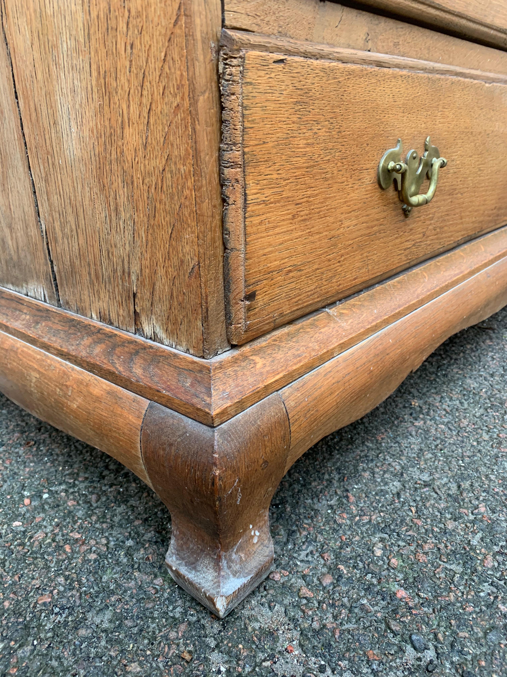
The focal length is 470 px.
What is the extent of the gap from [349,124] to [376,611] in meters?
0.58

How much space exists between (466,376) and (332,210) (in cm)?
72

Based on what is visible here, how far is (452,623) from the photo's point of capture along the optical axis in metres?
0.54

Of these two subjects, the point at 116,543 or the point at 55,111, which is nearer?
the point at 55,111

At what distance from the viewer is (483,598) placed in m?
0.56

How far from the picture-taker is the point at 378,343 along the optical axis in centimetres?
69

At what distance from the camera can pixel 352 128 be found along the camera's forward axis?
1.83ft

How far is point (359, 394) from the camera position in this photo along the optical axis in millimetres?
680

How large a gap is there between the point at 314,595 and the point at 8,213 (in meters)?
0.66

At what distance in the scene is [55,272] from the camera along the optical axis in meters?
0.64

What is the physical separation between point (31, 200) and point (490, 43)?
79 cm

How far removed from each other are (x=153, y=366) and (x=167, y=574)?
0.93 ft

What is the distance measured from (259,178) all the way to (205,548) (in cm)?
42

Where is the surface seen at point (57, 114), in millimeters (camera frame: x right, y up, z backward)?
(-221, 252, -525)

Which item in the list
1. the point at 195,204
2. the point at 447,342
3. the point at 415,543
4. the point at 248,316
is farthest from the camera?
the point at 447,342

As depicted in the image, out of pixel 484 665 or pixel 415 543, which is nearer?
pixel 484 665

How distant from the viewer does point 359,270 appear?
0.66 metres

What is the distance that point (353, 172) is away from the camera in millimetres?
580

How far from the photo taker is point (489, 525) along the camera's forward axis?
2.21ft

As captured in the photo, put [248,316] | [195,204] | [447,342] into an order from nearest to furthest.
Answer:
[195,204] < [248,316] < [447,342]

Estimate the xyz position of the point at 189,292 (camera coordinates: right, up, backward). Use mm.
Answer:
(-66, 47, -477)

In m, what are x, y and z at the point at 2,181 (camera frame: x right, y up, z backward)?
(-0.35, 0.22, -0.65)

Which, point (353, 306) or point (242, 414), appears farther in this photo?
point (353, 306)
